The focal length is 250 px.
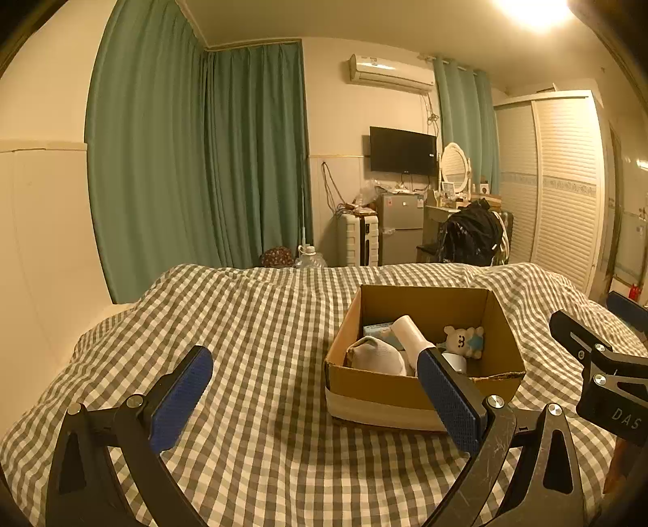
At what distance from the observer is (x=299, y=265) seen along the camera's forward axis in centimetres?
170.1

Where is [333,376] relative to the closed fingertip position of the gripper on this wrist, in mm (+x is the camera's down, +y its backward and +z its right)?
(64, -106, 19)

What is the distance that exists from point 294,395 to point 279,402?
23 millimetres

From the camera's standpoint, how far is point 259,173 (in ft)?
7.05

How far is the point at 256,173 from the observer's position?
6.977ft

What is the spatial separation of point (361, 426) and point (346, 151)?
2.28m

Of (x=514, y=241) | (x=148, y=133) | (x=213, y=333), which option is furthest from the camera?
(x=514, y=241)

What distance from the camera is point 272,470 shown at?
0.20m

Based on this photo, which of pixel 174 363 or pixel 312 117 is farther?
pixel 312 117

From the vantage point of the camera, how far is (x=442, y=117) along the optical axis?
6.557 feet

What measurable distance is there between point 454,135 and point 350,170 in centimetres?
129.7

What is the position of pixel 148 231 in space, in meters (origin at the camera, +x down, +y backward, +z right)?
(-0.228, -1.006, -0.812)

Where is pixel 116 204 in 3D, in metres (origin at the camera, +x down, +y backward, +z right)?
(-0.298, -0.736, -0.800)

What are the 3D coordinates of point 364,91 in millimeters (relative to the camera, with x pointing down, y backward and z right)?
(-1811, -1882, 487)

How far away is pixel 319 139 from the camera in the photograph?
6.703 ft

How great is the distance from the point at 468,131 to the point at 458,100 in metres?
0.38

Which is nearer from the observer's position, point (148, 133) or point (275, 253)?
point (148, 133)

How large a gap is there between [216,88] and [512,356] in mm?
2690

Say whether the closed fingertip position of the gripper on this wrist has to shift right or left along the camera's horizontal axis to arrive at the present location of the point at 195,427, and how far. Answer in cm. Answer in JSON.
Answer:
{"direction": "left", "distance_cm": 12.1}

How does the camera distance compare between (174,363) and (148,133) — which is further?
(148,133)

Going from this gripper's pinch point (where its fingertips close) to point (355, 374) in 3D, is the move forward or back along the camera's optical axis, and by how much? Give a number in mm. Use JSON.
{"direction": "forward", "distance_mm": 95}

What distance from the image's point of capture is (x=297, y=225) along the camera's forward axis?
2.37 meters

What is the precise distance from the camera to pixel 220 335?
0.36 metres

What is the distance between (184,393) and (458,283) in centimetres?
53.6

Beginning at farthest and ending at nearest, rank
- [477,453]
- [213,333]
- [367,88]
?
[367,88] → [213,333] → [477,453]

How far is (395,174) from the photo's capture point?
217.3 cm

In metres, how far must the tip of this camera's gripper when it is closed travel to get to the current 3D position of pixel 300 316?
0.31
